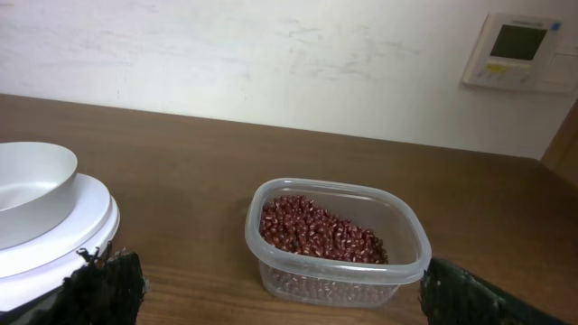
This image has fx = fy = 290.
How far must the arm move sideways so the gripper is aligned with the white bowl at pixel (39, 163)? Left 10.3 inches.
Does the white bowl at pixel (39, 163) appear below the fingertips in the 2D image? No.
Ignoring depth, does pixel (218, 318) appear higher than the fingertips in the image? No.
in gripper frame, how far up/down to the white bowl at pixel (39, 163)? Down 2.3 inches.
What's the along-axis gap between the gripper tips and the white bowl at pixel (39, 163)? Around 8.0 inches.
